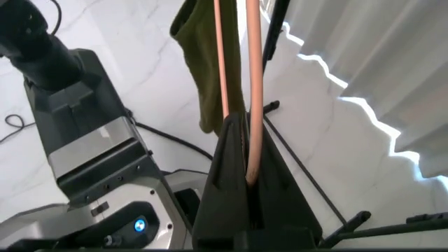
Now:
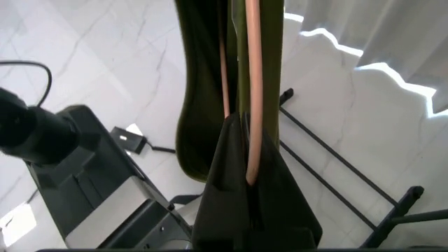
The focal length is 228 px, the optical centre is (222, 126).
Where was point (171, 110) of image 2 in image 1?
[163, 93]
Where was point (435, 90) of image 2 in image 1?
[399, 133]
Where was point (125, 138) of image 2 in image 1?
hidden
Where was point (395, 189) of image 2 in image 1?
[347, 210]
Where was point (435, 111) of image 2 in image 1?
[396, 150]
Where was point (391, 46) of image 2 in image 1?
[372, 85]
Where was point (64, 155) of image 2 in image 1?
[65, 86]
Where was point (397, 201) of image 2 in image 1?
[347, 221]
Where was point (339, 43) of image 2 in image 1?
[329, 72]
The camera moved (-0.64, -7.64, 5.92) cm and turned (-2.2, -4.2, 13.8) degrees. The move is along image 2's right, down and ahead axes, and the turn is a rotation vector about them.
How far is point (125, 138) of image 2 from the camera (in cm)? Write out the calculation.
Match in image 1: hidden, so can't triangulate
Depth by eye ≈ 126.2 cm
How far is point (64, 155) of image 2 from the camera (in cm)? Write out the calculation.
Match in image 1: (65, 86)
Lens distortion: small
With the camera's turn undone = (65, 86) rotated by (2.2, 4.2, -13.8) degrees = (82, 114)
Parallax in y = 114 − 155 = -41 px
Pixels from centre = 114 − 126 = -12 px
Depth = (focal length × move down − pixels from centre × move ahead) ÷ parallax = (228 × (-7.64) − (-12) × 5.92) ÷ (-41) = (-1741.92 − (-71.04)) ÷ (-41) = -1670.88 ÷ (-41) = 40.8 cm
